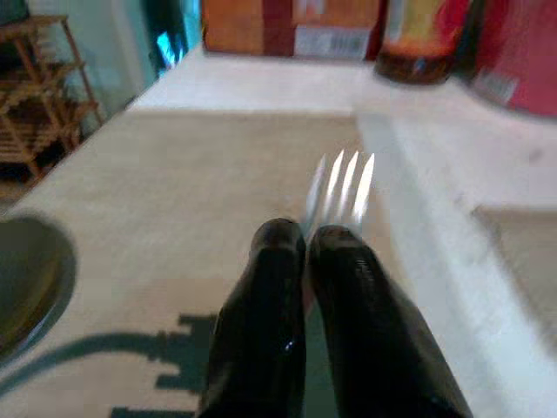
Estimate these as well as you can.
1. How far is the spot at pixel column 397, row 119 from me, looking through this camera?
0.229m
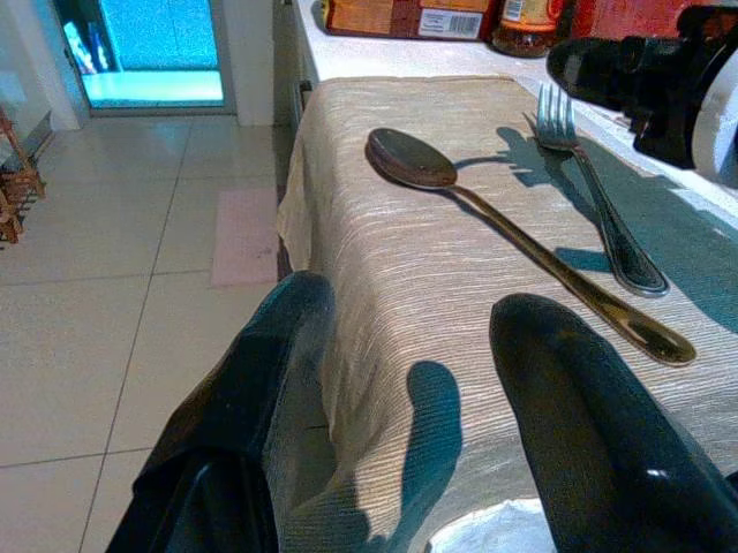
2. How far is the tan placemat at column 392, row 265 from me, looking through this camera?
0.204m
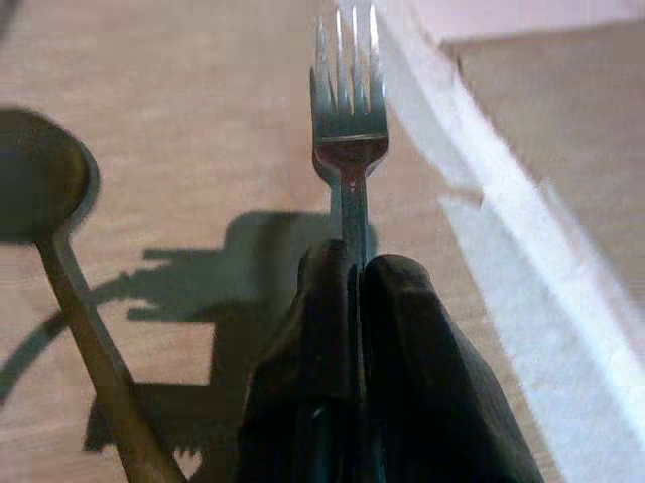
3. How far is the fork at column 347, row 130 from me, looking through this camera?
0.165m
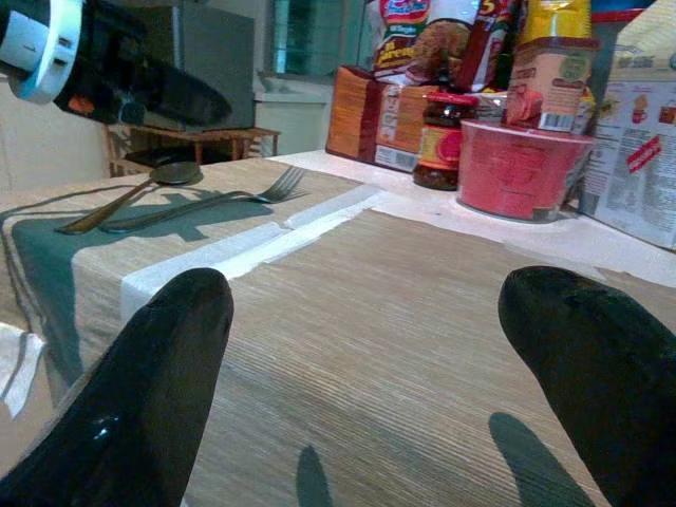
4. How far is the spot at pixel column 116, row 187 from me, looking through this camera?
0.353m
